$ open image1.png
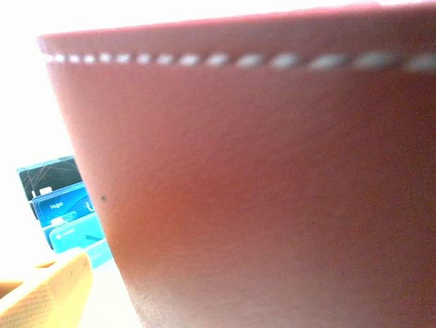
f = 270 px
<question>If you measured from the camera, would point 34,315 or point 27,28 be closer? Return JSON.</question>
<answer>{"estimate": "point 34,315"}</answer>
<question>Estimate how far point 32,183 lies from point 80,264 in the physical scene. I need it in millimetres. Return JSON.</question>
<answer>{"estimate_mm": 239}</answer>
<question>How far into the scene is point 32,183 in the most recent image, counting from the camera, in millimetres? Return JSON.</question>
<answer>{"estimate_mm": 276}</answer>
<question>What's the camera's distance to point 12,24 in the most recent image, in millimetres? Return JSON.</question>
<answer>{"estimate_mm": 505}</answer>
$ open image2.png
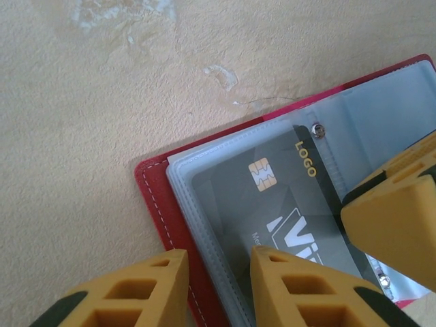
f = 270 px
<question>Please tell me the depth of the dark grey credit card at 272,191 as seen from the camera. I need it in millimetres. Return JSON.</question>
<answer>{"estimate_mm": 102}</answer>
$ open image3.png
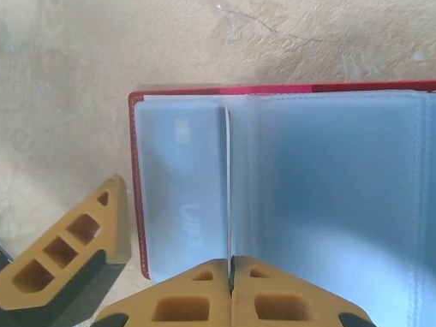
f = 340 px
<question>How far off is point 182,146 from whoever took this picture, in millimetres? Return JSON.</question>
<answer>{"estimate_mm": 154}</answer>
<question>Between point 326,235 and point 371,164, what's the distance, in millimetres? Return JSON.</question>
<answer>{"estimate_mm": 31}</answer>
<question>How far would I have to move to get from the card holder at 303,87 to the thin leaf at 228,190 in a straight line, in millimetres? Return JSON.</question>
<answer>{"estimate_mm": 51}</answer>
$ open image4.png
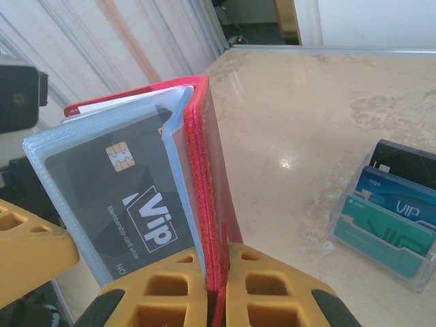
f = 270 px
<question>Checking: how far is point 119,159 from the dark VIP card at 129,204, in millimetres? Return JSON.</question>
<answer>{"estimate_mm": 21}</answer>
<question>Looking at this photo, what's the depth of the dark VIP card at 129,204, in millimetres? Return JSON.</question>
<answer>{"estimate_mm": 118}</answer>
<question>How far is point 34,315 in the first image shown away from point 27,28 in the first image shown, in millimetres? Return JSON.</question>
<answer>{"estimate_mm": 642}</answer>
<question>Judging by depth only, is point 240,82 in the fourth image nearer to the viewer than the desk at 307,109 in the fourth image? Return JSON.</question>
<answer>{"estimate": false}</answer>
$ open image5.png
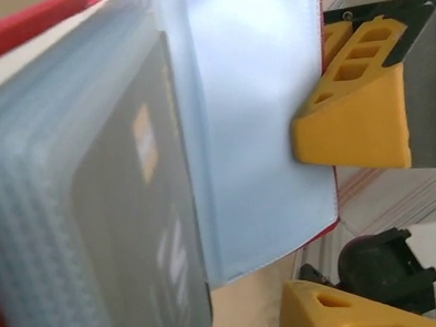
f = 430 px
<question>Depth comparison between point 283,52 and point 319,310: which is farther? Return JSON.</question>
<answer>{"estimate": "point 283,52"}</answer>
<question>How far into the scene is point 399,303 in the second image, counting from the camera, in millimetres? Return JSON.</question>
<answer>{"estimate_mm": 117}</answer>
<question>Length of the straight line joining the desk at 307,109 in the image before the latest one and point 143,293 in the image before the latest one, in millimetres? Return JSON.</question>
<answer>{"estimate_mm": 506}</answer>
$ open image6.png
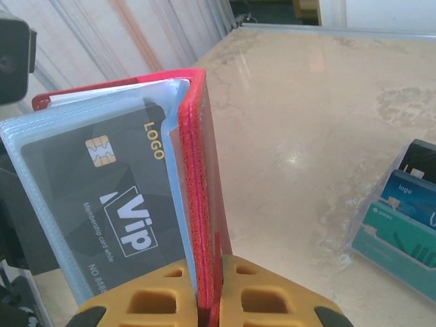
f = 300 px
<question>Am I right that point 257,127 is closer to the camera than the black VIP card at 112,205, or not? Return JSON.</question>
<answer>{"estimate": false}</answer>
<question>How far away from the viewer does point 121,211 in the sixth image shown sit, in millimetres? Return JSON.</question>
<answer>{"estimate_mm": 118}</answer>
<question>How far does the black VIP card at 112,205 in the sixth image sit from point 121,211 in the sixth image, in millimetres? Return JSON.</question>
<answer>{"estimate_mm": 5}</answer>
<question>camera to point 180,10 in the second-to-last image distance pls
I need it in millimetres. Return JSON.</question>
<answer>{"estimate_mm": 104}</answer>
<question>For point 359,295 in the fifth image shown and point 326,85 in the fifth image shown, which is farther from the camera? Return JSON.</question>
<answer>{"estimate": "point 359,295 in the fifth image shown"}</answer>
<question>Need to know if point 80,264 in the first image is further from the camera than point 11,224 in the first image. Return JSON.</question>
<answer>{"estimate": false}</answer>
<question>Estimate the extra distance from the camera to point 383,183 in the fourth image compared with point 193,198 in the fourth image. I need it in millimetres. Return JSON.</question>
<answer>{"estimate_mm": 238}</answer>
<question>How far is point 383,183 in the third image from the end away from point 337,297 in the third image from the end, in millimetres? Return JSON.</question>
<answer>{"estimate_mm": 288}</answer>
